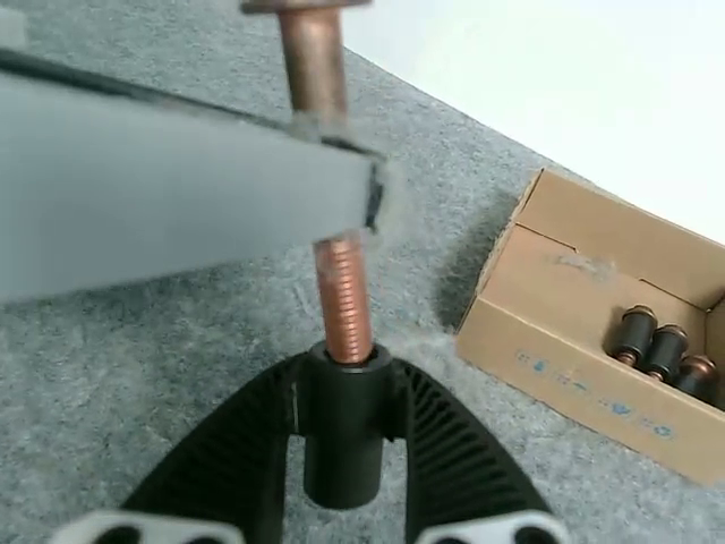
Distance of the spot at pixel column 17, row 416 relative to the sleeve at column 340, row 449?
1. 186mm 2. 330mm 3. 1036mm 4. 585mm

1. 186mm

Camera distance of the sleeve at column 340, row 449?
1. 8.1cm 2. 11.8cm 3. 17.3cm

2. 11.8cm

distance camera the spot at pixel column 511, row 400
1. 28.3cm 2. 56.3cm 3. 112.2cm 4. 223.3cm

1. 28.3cm

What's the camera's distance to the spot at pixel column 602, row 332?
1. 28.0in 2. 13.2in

2. 13.2in

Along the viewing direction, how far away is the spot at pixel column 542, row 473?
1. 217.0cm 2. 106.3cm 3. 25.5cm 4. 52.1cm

3. 25.5cm

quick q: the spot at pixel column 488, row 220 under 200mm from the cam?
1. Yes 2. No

2. No

